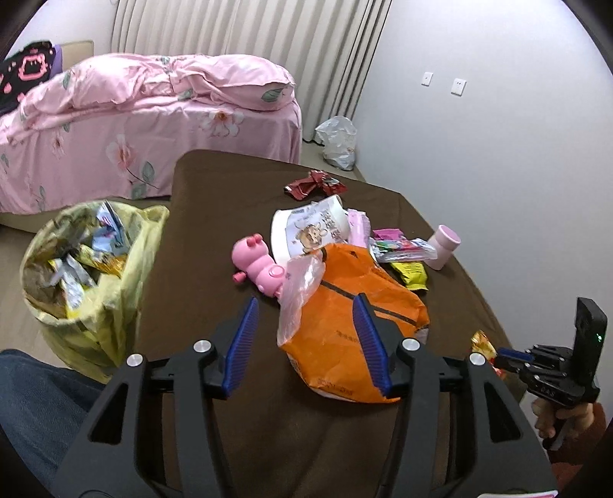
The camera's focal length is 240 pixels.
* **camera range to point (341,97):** 1.97 m.
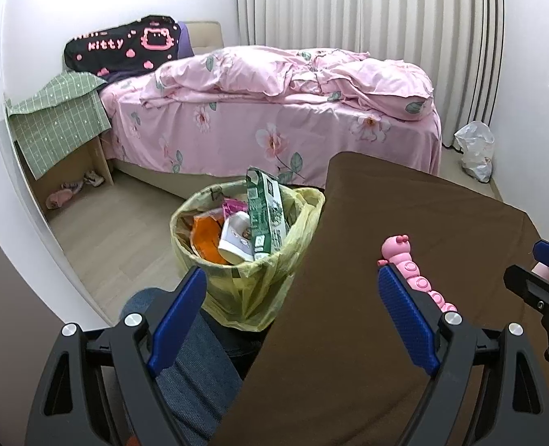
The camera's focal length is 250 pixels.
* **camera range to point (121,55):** 1.25 m.
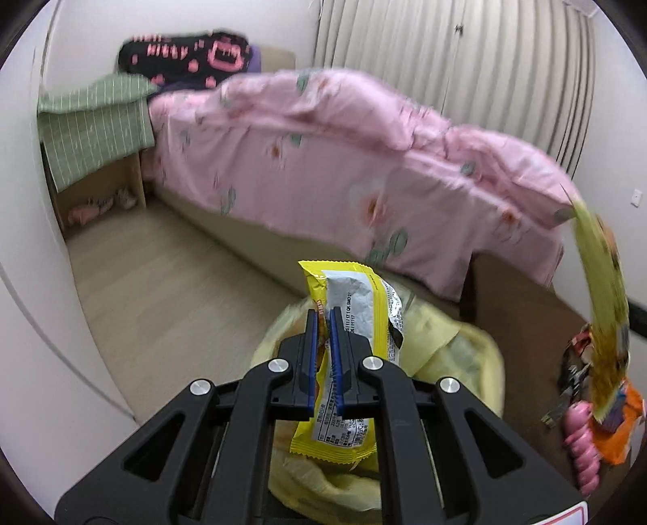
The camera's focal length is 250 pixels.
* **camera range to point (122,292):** 0.74 m.
